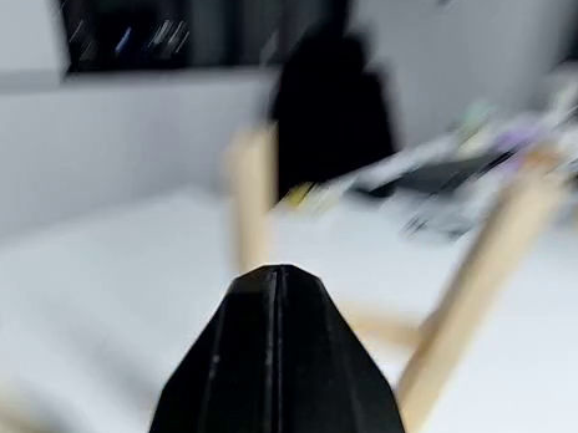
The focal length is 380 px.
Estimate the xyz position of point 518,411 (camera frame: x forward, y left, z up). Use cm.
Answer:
(32.3, -20.6, -17.4)

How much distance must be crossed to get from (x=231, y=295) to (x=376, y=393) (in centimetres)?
3.4

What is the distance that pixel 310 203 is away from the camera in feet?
2.475

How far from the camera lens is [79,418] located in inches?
12.83

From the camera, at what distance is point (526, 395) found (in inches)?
13.38

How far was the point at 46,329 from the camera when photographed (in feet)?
1.459

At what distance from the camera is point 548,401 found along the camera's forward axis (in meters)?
0.332

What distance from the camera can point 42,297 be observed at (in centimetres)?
50.9

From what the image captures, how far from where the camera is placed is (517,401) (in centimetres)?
33.2

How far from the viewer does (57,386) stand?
0.361 metres

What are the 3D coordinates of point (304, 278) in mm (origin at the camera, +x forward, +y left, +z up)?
(84, -3, -14)

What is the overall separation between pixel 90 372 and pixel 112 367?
0.021 m

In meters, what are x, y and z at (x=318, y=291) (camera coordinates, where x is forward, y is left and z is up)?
(0.079, -0.006, -0.016)

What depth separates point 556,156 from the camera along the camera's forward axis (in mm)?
1082
